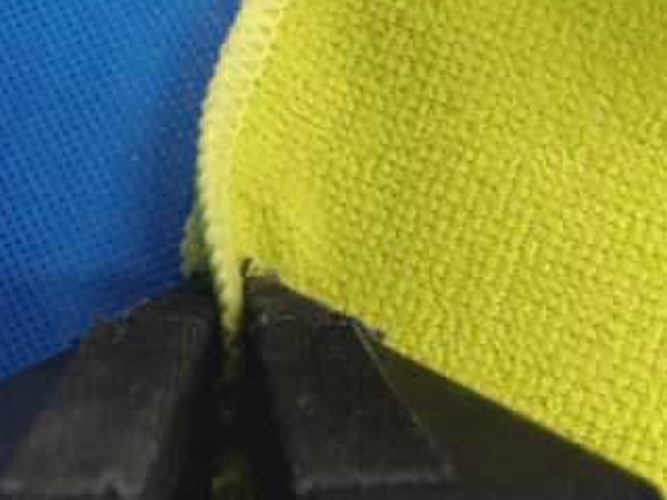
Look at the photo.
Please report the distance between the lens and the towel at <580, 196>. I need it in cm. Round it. roughly 17 cm
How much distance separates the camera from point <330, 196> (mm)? roughly 164 mm
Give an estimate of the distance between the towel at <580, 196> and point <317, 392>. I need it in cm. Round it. roughly 6 cm
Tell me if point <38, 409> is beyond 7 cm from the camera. yes
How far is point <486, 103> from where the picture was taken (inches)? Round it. roughly 7 in
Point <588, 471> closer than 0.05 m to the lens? no
